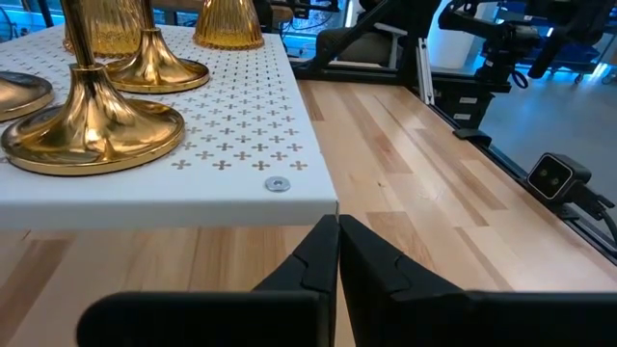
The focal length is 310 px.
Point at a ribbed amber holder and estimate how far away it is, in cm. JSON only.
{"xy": [228, 30], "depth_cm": 30.7}
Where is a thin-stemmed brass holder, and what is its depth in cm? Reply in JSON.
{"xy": [99, 135], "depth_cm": 13.2}
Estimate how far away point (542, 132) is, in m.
3.03
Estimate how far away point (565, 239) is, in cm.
36.2
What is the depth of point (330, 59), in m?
0.74
